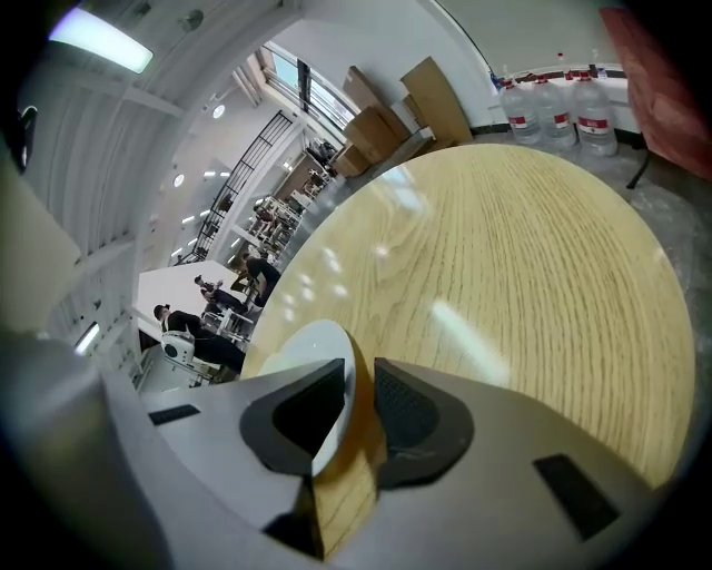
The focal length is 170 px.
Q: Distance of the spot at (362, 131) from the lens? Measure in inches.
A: Depth: 71.8 in.
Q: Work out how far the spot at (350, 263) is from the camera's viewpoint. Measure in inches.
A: Looks like 8.2 in.
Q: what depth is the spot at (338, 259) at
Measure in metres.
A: It's roughly 0.239 m from the lens.
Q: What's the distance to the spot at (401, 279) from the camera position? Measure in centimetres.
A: It's about 13.6 cm away.
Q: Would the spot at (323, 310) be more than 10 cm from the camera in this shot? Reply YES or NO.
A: YES
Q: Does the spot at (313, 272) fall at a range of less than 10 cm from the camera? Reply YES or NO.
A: NO
